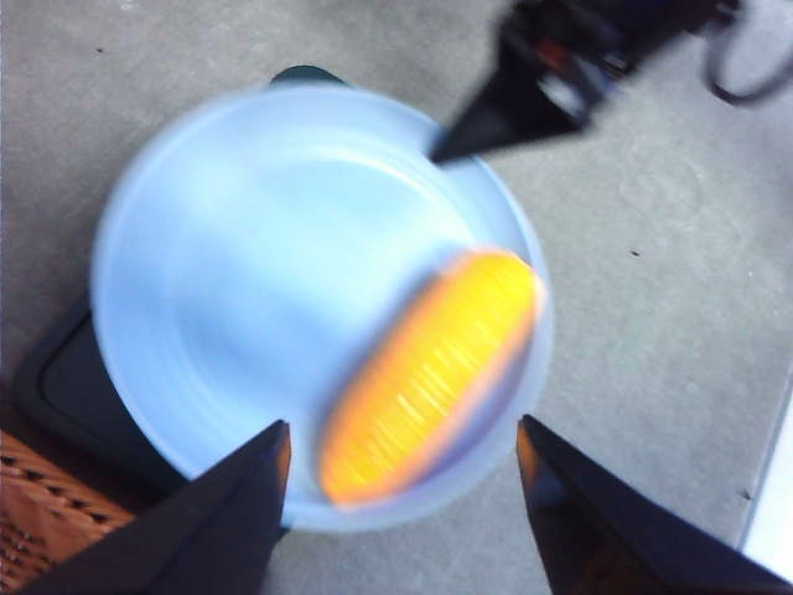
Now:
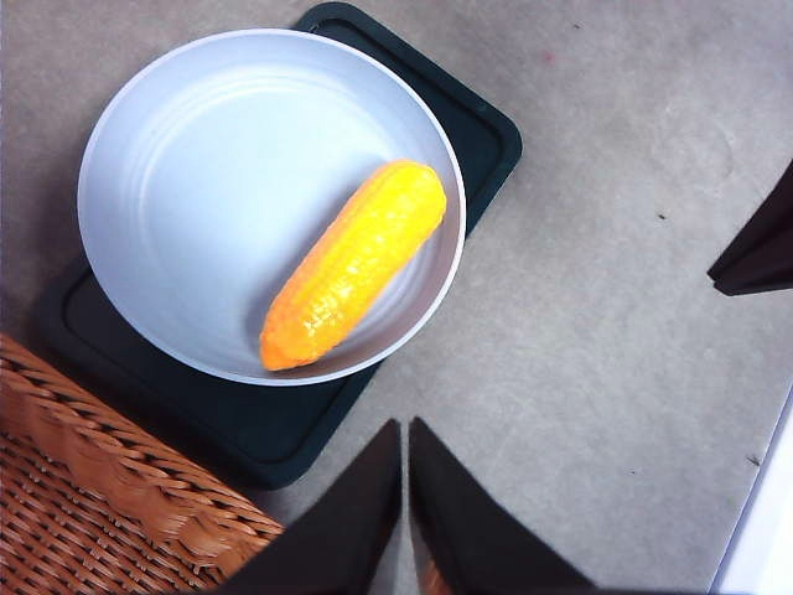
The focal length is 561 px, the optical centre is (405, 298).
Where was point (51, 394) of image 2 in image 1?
[22, 473]
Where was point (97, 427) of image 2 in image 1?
[68, 503]
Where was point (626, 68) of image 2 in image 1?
hidden
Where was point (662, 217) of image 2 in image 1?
[635, 254]
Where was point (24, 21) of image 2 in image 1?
[0, 99]
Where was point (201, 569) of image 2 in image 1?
out of view
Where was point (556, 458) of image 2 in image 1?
hidden
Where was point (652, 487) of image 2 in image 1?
hidden
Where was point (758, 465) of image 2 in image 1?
[750, 498]
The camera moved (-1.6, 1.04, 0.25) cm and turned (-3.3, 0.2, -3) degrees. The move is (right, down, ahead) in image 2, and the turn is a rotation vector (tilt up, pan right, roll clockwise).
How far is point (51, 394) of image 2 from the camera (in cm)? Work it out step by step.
Match in image 1: (22, 473)
Lens distortion: small
Corrected for the turn = (22, 473) rotated by (3.3, -0.2, 3) degrees = (17, 419)
Disparity in x = 17 - 51 = -34 px
Pixels from centre = 17 - 405 = -388 px
Depth = (focal length · move right - pixels from centre · move ahead) / disparity = (561 · (-1.6) - (-388) · 0.25) / (-34) = (-897.6 - (-97)) / (-34) = -800.6 / (-34) = 23.5 cm
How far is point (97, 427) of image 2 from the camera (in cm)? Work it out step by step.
Match in image 1: (68, 503)
Lens distortion: small
Corrected for the turn = (68, 503) rotated by (3.3, -0.2, 3) degrees = (62, 450)
Disparity in x = 62 - 97 = -35 px
Pixels from centre = 62 - 405 = -343 px
Depth = (focal length · move right - pixels from centre · move ahead) / disparity = (561 · (-1.6) - (-343) · 0.25) / (-35) = (-897.6 - (-85.75)) / (-35) = -811.85 / (-35) = 23.2 cm
